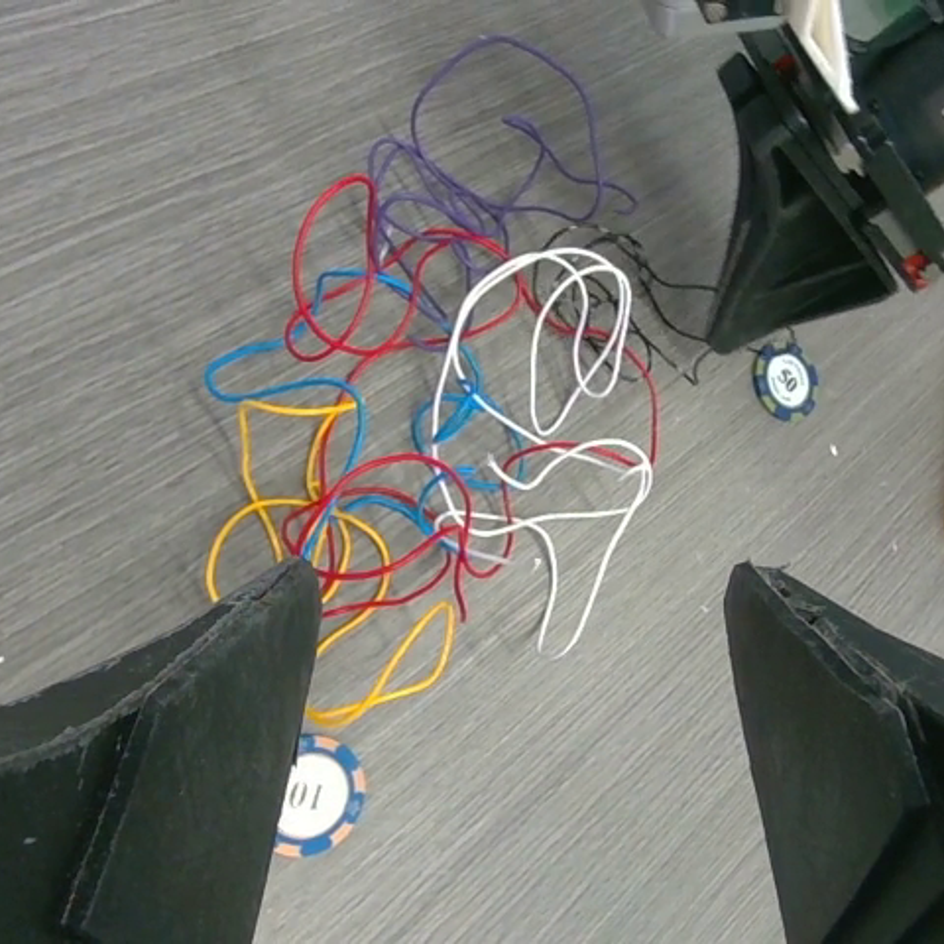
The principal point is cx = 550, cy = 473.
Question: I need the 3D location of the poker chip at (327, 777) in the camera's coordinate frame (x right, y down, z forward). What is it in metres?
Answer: (-0.077, 0.105, 0.293)

